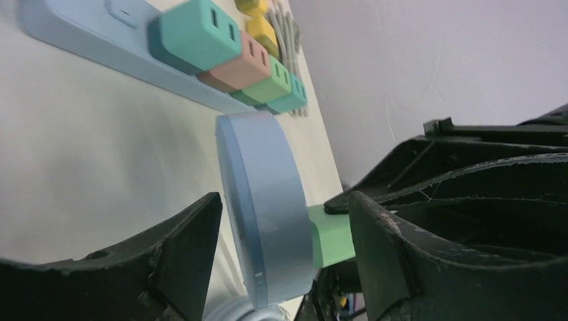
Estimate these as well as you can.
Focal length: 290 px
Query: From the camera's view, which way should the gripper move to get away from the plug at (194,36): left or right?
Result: right
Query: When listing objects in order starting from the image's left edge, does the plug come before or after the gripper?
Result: before
